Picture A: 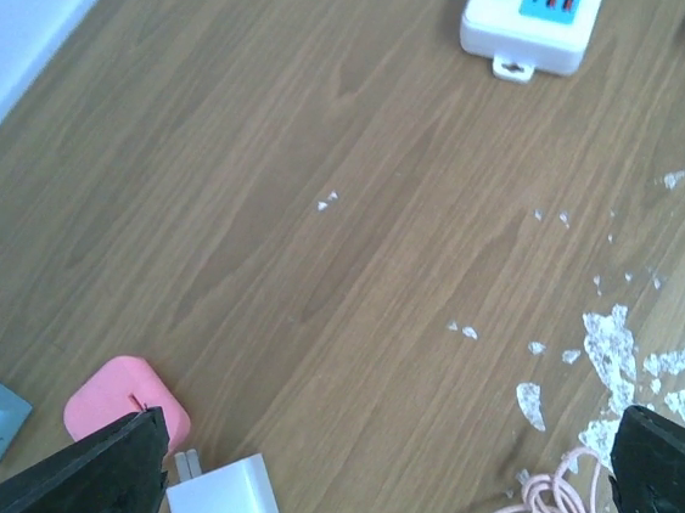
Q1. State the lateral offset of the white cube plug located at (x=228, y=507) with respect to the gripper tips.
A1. 82 mm left

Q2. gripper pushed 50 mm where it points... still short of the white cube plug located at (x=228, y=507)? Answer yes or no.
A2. Yes

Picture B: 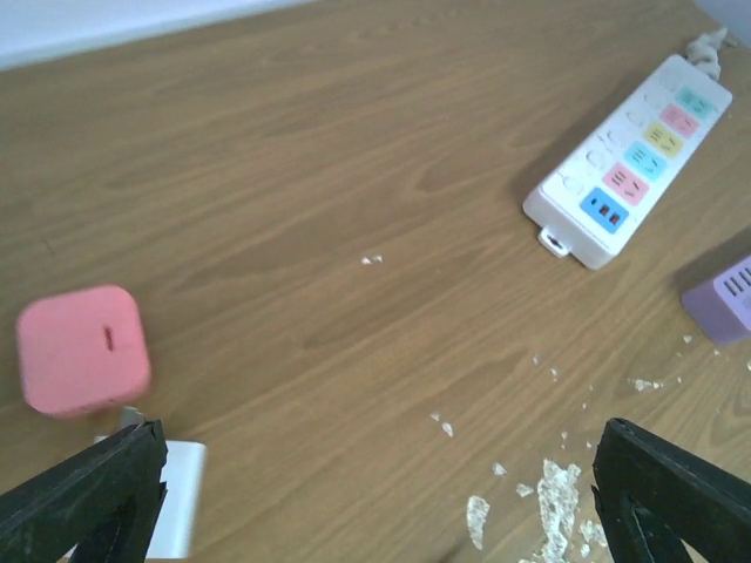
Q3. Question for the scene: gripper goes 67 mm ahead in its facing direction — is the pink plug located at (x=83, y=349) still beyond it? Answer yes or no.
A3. Yes

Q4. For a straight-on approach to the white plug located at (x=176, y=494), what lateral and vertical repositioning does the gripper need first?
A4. 93 mm left, 108 mm down

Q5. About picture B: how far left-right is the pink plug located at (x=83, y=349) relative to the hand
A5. 154 mm left

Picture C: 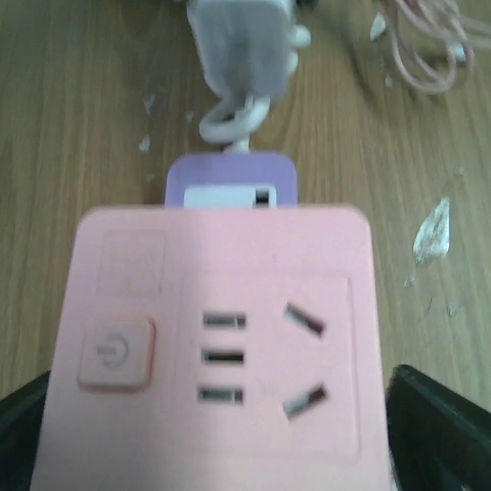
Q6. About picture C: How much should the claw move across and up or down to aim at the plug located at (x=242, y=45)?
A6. 4 mm right, 76 mm up

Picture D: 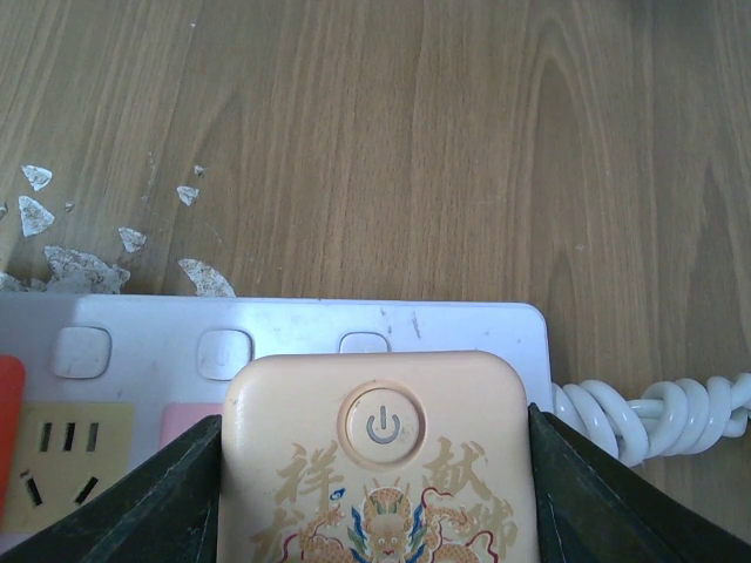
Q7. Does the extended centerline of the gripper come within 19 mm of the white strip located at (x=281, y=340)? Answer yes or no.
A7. No

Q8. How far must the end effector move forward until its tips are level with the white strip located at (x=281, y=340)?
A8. Approximately 48 mm

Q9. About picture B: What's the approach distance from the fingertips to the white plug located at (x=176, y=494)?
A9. Approximately 79 mm

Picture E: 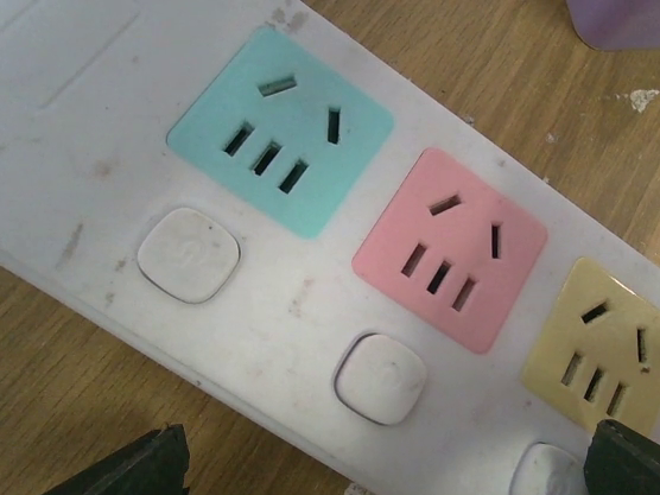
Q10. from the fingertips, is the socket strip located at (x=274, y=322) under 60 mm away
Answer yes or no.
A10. Yes

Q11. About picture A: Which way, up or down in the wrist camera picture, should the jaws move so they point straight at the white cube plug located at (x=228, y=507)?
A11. Down

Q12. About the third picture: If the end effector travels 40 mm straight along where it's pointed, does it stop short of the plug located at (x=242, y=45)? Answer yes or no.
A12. Yes

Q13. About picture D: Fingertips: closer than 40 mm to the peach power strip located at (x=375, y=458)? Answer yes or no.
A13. Yes

